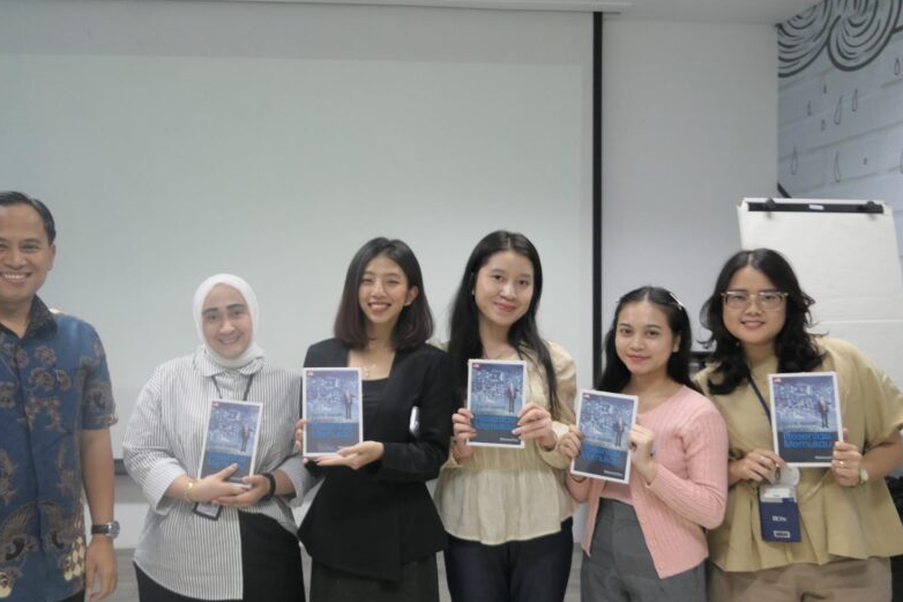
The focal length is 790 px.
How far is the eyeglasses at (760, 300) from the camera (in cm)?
189.0
